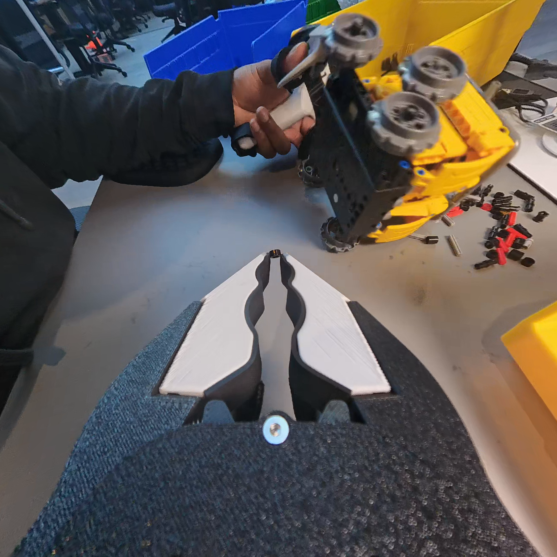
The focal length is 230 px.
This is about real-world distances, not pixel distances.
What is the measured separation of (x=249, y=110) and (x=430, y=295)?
29.2 cm

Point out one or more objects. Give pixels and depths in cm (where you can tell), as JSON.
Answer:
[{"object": "truck", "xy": [452, 141], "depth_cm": 13.1}, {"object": "white plate", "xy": [536, 159], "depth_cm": 25.8}, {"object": "small black ring", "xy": [275, 252]}, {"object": "grey table", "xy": [180, 241], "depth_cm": 28.0}, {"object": "blue bin", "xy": [229, 39], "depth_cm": 55.8}]

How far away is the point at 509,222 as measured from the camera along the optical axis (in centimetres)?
21.9

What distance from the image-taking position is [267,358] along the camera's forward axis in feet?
0.615

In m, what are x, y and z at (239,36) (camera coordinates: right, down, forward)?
(-0.091, -0.566, 0.547)

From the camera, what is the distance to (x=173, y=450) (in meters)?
0.048

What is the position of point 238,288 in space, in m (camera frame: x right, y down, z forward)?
(-0.018, 0.004, 0.102)

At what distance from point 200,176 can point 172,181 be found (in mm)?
42

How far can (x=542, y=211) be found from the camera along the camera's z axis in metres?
0.215

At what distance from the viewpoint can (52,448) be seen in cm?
17.5

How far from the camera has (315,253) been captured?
0.239 meters

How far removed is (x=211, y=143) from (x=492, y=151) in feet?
1.192

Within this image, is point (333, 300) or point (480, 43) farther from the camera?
point (480, 43)

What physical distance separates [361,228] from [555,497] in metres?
0.182

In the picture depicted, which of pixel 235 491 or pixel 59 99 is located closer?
pixel 235 491

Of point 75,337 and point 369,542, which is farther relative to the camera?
point 75,337

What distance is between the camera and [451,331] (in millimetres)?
177

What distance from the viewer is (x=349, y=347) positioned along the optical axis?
0.076m
